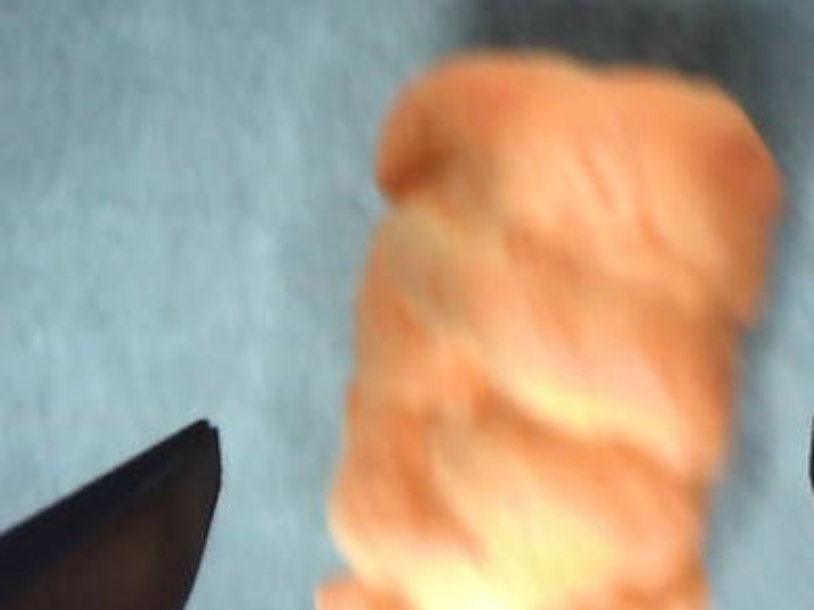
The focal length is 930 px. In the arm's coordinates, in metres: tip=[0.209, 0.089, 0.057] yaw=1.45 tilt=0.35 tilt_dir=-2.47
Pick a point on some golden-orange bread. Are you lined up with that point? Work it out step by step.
Golden-orange bread: pixel (549, 395)
Where the gripper would land: (522, 448)
Offset right in the image ≈ 0.005 m
Offset up in the image ≈ 0.010 m
Image right, in the arm's axes = (cos(yaw), sin(yaw)) = (cos(1.45), sin(1.45)) = (0.121, 0.993)
Image up, in the arm's axes = (-sin(yaw), cos(yaw)) = (-0.993, 0.121)
Move = offset right · image right + offset up · image up = 0.005 · (0.121, 0.993) + 0.010 · (-0.993, 0.121) = (-0.009, 0.006) m
Target = tip + move = (0.209, 0.089) + (-0.009, 0.006) = (0.200, 0.095) m
Distance to move = √((-0.009)² + 0.006²) = 0.011 m
Lined up (within 0.02 m)? 0.011 < 0.02, so yes
